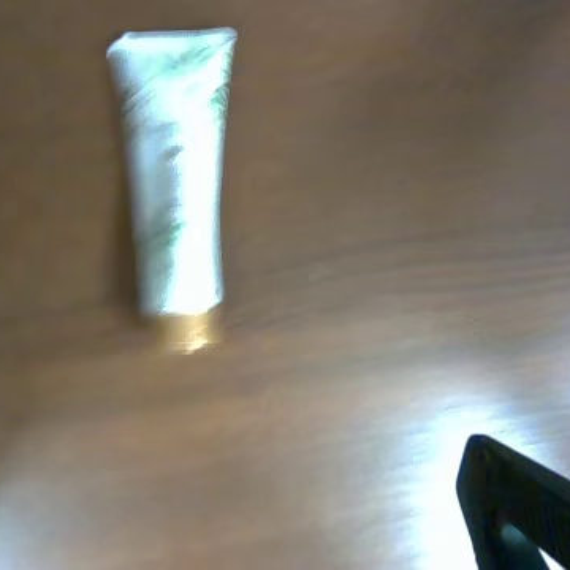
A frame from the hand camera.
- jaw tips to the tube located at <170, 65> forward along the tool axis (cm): 30
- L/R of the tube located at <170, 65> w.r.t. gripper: left
